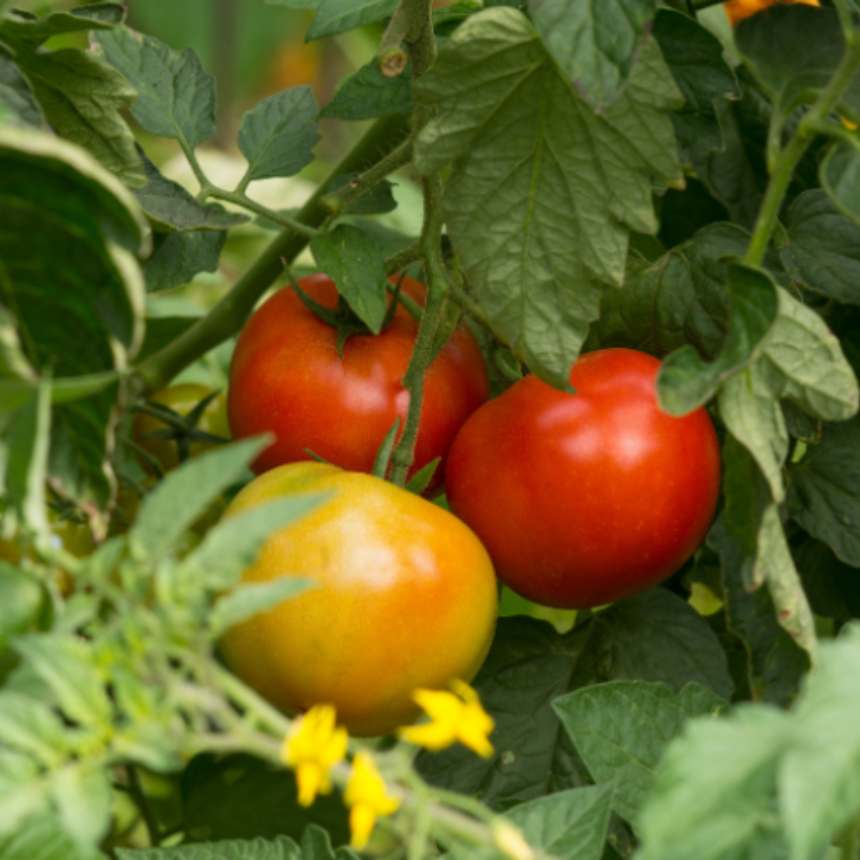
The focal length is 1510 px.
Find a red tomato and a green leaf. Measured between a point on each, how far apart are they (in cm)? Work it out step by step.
Red tomato: pixel (587, 484), depth ≈ 38.4 cm
Green leaf: pixel (543, 178), depth ≈ 36.6 cm
Difference across the image ≈ 7.6 cm
Depth difference = 38.4 - 36.6 = 1.8 cm
Distance = sqrt(difference across the image^2 + depth difference^2) = sqrt(7.6^2 + 1.8^2) = 7.8 cm
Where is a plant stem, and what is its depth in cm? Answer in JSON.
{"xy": [425, 330], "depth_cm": 39.0}
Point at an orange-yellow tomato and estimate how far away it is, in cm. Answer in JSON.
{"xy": [363, 598], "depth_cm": 35.7}
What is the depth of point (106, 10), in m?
0.400
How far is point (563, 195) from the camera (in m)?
0.365
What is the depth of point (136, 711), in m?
0.271
